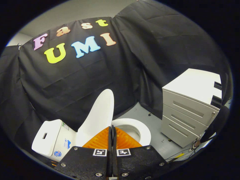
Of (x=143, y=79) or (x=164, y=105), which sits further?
(x=143, y=79)

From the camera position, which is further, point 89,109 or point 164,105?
point 89,109

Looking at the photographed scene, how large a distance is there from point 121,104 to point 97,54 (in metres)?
0.920

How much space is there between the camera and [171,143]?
479 millimetres

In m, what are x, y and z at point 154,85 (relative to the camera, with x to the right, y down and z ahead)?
(0.503, -0.076, 1.107)

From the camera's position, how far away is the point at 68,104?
905 millimetres

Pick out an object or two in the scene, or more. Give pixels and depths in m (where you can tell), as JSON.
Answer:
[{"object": "white ceramic toilet", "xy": [144, 132], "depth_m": 0.337}, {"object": "white three-drawer cabinet", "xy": [188, 112]}, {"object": "white cistern", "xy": [47, 136]}, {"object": "grey floor", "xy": [151, 117], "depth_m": 0.907}]

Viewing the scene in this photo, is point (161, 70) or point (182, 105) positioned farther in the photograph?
point (161, 70)

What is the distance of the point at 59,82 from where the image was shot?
83.8 centimetres

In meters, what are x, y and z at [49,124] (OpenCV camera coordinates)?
(-0.448, 0.250, 0.325)

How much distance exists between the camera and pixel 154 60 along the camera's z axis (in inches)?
37.64

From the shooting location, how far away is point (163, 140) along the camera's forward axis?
550 mm

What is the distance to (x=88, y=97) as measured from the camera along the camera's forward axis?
3.370 ft

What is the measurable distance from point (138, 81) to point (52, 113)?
1.413m

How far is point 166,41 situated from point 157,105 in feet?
3.168

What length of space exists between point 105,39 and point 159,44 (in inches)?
31.22

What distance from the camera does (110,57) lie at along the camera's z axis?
1.098m

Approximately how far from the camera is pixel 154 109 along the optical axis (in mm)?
1056
